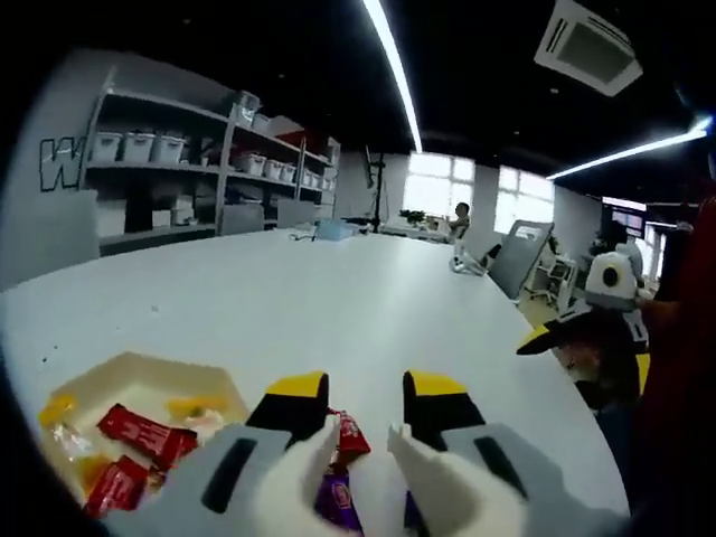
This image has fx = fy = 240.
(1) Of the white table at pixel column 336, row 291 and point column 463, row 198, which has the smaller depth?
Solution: The white table at pixel column 336, row 291
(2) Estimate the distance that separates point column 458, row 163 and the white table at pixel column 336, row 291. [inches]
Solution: 227.7 inches
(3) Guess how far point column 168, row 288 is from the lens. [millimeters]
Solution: 347 millimeters
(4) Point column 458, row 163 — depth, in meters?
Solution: 5.023 meters
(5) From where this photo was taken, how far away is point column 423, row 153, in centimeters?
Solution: 520.1 centimeters
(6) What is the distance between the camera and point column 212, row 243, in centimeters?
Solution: 82.7 centimeters
